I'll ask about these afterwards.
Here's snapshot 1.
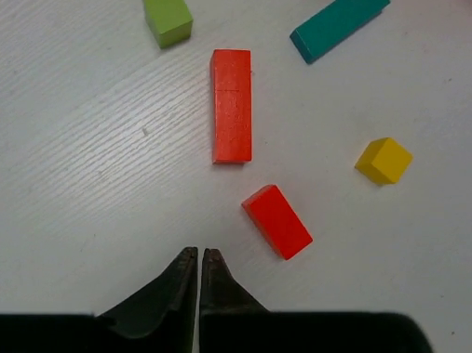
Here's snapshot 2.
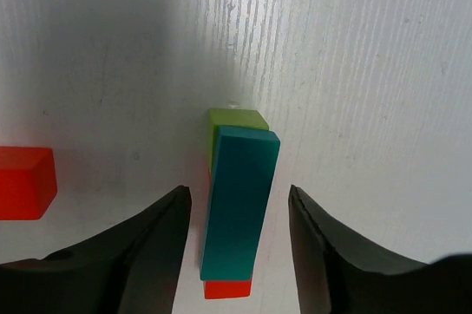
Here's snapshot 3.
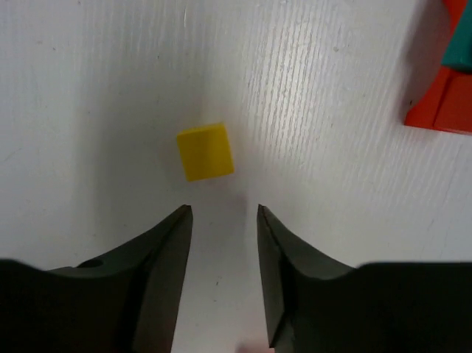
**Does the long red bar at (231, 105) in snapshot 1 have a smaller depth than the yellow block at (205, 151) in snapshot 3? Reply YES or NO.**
NO.

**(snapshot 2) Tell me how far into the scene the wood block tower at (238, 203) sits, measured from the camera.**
About 0.147 metres.

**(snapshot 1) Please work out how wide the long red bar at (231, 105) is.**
About 0.026 metres.

